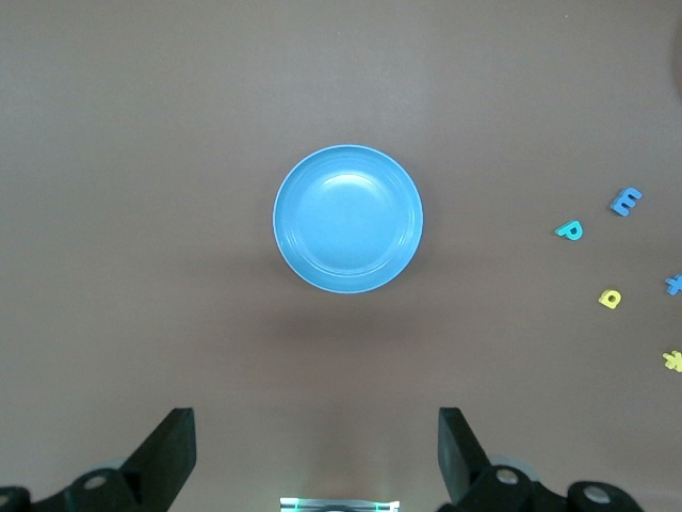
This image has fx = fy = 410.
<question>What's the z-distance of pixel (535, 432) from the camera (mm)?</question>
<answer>roughly 644 mm</answer>
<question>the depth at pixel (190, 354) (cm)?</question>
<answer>roughly 61.2 cm</answer>
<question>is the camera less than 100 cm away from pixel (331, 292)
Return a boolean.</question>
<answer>true</answer>
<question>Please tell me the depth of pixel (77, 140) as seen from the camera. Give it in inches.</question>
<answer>roughly 21.4 in</answer>
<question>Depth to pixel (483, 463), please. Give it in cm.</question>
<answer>roughly 11.3 cm</answer>
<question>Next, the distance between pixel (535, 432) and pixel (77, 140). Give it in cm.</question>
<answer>roughly 79.1 cm</answer>
